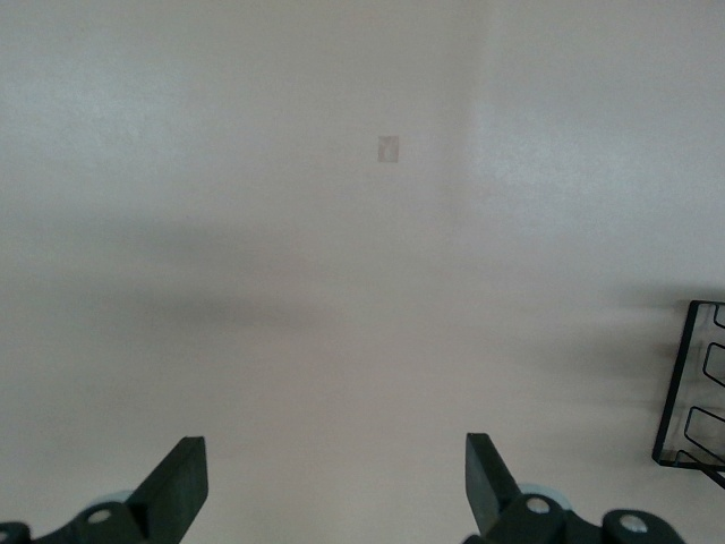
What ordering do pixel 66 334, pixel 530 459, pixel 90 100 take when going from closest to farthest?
1. pixel 90 100
2. pixel 66 334
3. pixel 530 459

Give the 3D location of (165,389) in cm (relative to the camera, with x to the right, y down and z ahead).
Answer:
(-26.0, 14.6, 56.7)

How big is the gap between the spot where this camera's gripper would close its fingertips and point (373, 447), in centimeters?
45.2

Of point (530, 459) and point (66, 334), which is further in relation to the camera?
point (530, 459)

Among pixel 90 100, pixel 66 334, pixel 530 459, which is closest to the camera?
pixel 90 100

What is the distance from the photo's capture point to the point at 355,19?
48.1 centimetres

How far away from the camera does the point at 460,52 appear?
48.8 cm

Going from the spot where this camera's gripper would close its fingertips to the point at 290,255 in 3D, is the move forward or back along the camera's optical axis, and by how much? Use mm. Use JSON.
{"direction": "forward", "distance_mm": 369}

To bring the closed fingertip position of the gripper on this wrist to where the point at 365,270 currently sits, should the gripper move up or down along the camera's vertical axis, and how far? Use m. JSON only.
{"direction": "up", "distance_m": 0.070}

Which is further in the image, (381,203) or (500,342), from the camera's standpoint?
(500,342)

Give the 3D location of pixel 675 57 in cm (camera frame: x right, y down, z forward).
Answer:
(34.8, -24.7, 49.0)

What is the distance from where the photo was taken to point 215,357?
1.833ft

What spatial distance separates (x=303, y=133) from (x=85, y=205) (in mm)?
275

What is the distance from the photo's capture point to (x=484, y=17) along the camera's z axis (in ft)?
1.577

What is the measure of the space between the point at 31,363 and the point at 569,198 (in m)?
0.704

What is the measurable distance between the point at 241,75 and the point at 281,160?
10.2 centimetres

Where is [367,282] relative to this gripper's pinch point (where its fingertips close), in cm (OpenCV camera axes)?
(1.2, -5.5, 37.6)

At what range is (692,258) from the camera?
1.759 ft

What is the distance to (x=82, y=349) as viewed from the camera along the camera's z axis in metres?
0.556

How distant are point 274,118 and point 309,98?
0.152 feet

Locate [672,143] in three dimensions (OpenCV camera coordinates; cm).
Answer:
(35.8, -15.6, 50.9)

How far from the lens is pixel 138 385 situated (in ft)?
1.857

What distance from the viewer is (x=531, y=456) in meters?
0.588

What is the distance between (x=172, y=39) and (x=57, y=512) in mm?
638

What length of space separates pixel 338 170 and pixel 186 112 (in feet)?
0.607

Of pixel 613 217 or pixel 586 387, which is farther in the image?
pixel 586 387

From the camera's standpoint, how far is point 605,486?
59.7 cm
